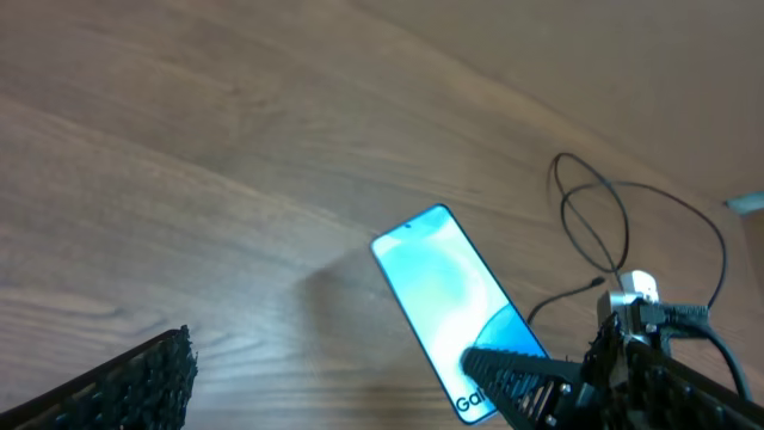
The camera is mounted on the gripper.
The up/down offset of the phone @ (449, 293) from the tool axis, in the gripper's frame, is 11.3 cm down.
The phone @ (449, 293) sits 21.1 cm from the gripper's fingertips.
